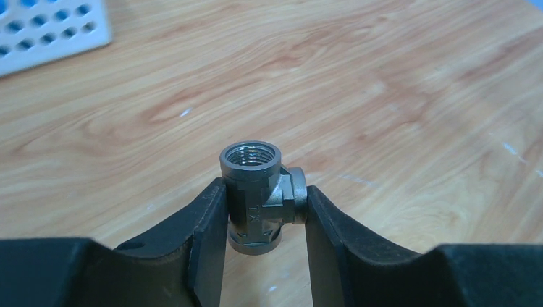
the spot at pixel (119, 176) depth - 20.6 centimeters.
the spot at pixel (232, 253) depth - 19.2 centimeters.
the spot at pixel (271, 289)–the spot at pixel (85, 159) distance - 14.8 centimeters.
